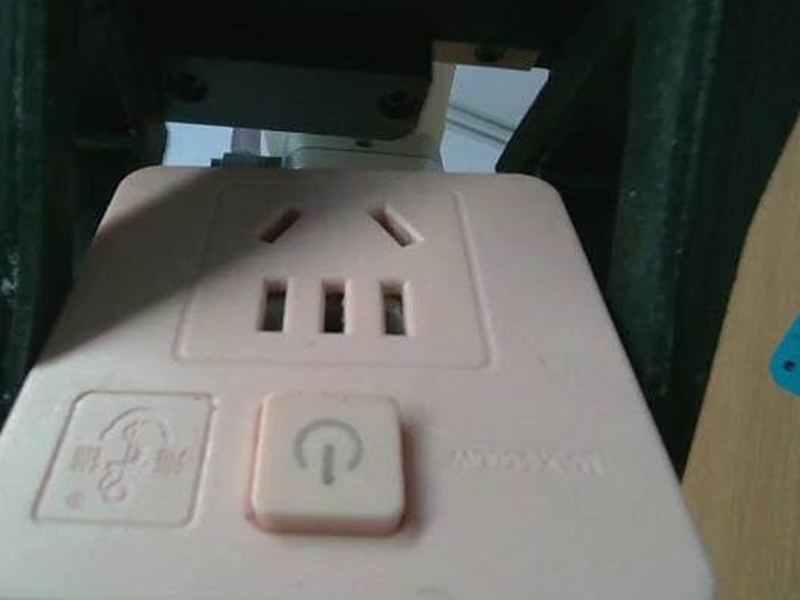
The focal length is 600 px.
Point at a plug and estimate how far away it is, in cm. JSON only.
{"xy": [329, 438], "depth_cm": 5.0}
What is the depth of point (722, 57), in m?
0.057
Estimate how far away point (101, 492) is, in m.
0.049
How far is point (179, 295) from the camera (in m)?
0.065
